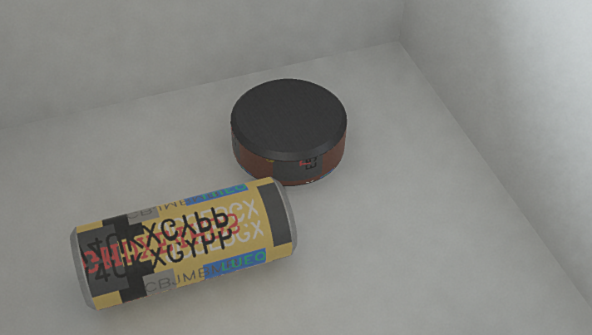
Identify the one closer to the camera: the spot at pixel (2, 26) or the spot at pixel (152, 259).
The spot at pixel (152, 259)
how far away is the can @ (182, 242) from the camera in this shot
Around 0.425 meters
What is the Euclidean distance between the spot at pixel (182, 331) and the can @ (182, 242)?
Around 0.058 meters
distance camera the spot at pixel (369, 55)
Around 0.617 meters
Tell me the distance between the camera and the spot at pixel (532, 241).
Around 0.489 meters
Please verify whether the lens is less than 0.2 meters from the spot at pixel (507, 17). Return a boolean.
False
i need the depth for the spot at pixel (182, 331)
Around 0.439 meters
